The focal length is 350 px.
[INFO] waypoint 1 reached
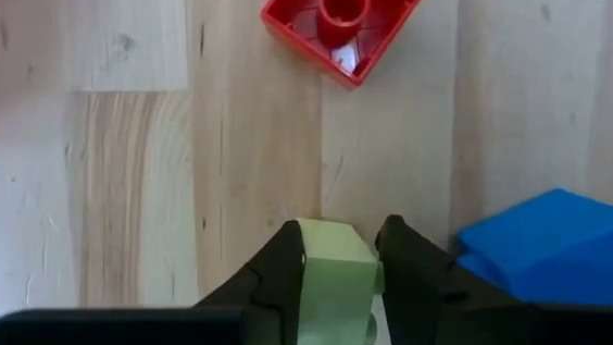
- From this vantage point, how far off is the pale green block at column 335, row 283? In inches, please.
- Approx. 3.4 inches.
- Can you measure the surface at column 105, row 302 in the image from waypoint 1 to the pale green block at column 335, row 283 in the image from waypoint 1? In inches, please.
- Approx. 3.5 inches.
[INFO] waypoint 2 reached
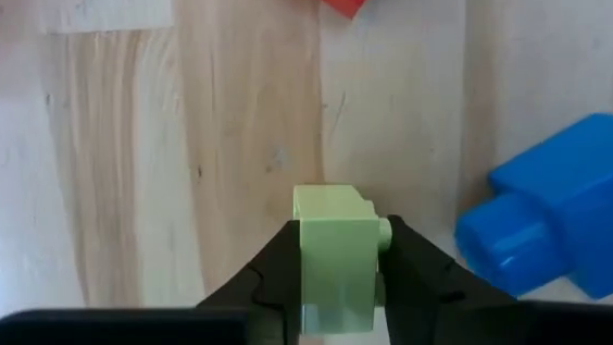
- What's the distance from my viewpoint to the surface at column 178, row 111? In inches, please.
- Approx. 4.3 inches.
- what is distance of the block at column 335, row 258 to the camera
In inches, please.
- Approx. 3.4 inches.
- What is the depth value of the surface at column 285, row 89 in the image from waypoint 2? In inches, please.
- Approx. 4.3 inches.
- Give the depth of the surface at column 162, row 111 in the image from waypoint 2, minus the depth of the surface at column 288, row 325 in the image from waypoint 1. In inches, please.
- 1.6 inches.
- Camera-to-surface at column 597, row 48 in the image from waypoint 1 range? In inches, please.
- Approx. 4.4 inches.
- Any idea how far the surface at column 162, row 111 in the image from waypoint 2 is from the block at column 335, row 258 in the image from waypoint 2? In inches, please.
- Approx. 2.7 inches.
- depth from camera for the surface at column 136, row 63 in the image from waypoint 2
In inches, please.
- Approx. 4.2 inches.
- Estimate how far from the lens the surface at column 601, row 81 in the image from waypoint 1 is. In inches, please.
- Approx. 4.5 inches.
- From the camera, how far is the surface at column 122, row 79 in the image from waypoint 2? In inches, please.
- Approx. 4.2 inches.
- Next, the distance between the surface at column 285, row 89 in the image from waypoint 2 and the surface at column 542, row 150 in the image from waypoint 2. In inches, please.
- Approx. 3.2 inches.
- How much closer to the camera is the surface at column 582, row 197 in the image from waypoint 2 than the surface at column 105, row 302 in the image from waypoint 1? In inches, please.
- 1.5 inches.
